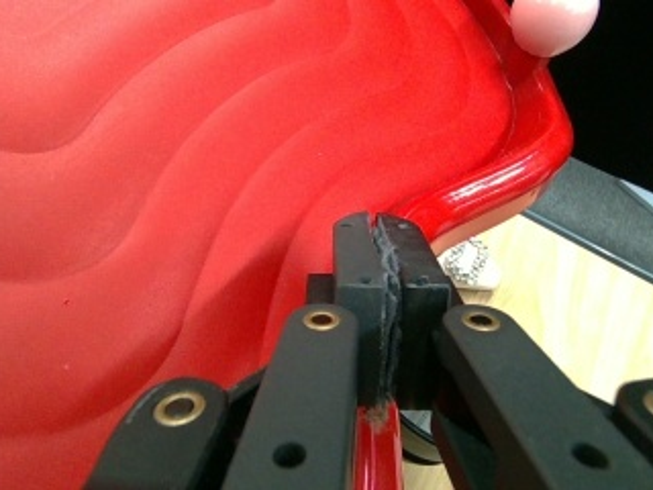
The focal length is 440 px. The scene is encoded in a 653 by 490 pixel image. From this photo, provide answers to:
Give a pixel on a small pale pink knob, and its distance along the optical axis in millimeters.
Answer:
(554,21), 159 millimeters

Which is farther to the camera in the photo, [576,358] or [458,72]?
[576,358]

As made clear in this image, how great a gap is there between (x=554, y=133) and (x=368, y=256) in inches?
3.95

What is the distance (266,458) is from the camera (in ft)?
0.160

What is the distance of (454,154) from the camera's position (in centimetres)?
15.8

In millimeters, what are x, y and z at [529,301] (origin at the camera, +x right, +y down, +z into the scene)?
(229, 63, 496)

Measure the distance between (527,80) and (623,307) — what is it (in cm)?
44.5

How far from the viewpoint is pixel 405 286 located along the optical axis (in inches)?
3.17

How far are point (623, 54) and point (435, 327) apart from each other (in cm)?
115.1

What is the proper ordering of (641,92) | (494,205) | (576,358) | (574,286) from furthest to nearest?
(641,92)
(574,286)
(576,358)
(494,205)

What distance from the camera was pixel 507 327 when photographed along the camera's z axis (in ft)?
0.232

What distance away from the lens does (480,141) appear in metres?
0.163

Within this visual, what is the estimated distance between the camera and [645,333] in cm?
48.9

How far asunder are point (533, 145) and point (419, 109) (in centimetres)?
4.4

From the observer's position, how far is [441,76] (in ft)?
0.577

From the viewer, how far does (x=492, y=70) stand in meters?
0.182

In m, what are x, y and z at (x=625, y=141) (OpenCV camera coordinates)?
(0.723, -0.249, 1.059)

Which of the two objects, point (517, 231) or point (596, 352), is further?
point (517, 231)
